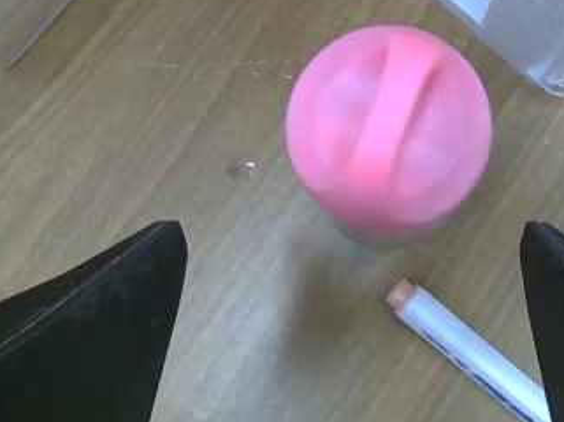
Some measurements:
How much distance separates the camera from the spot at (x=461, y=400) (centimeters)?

24.7 cm

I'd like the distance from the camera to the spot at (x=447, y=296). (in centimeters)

25.0 cm

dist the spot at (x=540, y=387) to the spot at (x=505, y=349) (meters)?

0.018 m

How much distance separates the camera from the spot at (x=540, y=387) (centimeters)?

23.9 cm

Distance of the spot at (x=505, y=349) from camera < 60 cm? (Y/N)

Y

